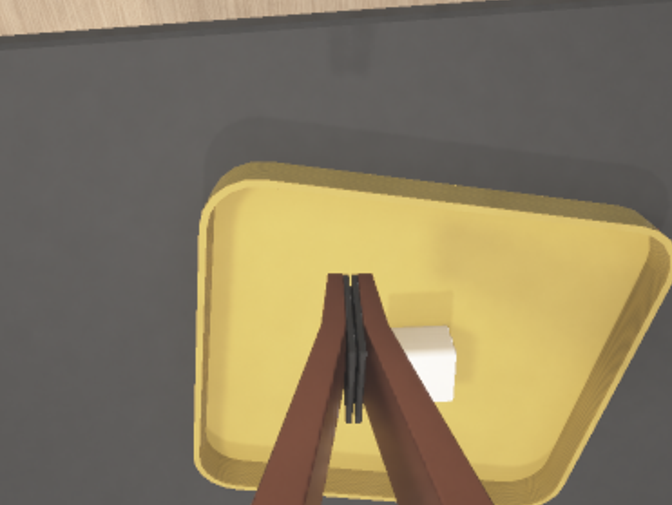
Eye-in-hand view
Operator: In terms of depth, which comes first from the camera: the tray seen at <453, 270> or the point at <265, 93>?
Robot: The point at <265, 93>
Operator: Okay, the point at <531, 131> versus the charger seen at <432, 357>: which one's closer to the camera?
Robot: The point at <531, 131>
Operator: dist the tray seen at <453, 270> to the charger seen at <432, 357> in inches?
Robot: 1.5in
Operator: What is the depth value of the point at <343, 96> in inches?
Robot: 7.1in
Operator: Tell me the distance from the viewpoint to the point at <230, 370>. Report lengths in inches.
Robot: 9.9in
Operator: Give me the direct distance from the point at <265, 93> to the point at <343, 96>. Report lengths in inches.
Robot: 1.1in
